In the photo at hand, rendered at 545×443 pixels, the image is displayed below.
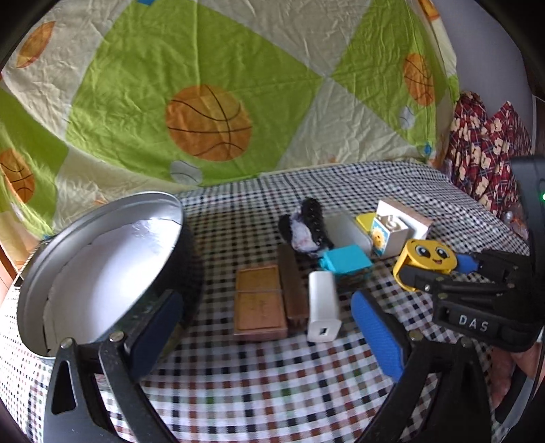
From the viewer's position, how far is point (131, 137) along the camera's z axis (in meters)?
0.30

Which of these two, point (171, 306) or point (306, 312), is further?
point (306, 312)

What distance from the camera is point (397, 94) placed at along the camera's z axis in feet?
1.17

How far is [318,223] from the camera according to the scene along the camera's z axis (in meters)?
0.21

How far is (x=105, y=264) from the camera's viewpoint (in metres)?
0.23

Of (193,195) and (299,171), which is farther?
(299,171)

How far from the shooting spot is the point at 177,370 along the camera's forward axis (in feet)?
0.43

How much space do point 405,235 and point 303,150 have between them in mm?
298

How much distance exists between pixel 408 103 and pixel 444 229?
36.7 centimetres

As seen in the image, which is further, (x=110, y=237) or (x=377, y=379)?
(x=110, y=237)

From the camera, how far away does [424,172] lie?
1.308 feet

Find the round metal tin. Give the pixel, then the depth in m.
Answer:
(102,273), 0.220 m

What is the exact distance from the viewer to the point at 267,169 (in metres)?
0.43

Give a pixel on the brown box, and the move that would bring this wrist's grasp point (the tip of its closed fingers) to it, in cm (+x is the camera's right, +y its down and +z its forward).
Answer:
(261, 302), offset (-0.4, 2.4, 3.8)

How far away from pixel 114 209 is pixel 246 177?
0.27 meters

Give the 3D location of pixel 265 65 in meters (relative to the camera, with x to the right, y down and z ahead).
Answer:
(-0.002, -0.301, 0.286)

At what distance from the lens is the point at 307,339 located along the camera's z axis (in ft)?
0.49

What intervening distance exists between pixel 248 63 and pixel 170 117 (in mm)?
169

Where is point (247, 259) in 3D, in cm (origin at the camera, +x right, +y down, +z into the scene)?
(-2.2, 3.0, 23.9)
